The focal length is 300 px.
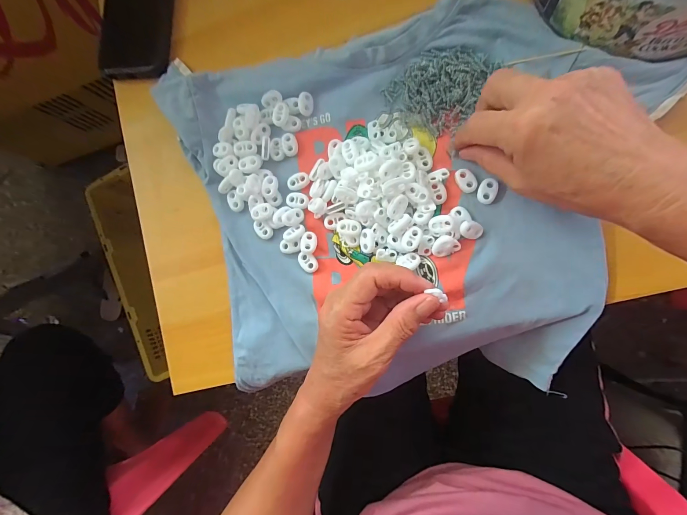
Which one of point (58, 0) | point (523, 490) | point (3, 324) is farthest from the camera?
point (3, 324)

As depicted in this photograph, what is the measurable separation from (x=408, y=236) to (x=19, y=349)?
0.761 metres

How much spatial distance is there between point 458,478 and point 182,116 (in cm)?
47.5

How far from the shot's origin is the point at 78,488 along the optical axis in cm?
69.8

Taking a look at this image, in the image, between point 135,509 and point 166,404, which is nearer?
point 135,509

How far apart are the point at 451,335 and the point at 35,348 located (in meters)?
0.793

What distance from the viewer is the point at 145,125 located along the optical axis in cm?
31.8

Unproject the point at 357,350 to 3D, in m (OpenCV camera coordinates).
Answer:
(0.010, 0.067, 0.216)

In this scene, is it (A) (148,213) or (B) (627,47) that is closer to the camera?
(B) (627,47)

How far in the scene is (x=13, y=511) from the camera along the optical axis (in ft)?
1.550

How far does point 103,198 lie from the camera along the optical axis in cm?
68.5

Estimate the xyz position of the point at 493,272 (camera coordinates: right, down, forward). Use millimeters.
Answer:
(132, 13, 264)

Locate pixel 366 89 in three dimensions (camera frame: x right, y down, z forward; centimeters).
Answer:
(2.2, -15.9, 28.5)

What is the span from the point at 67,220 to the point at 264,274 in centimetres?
127.4

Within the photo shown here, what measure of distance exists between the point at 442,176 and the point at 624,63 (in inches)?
6.61

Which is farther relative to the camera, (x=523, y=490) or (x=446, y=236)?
(x=523, y=490)

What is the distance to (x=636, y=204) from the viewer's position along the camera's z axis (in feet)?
0.566

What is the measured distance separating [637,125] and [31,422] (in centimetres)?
100.1

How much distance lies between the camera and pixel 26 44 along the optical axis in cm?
48.8

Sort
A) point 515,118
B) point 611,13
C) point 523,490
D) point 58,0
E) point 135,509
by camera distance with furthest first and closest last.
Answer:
point 135,509
point 58,0
point 523,490
point 611,13
point 515,118

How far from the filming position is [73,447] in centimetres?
69.6

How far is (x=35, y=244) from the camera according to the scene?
1027 mm

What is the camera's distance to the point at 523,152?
193 millimetres
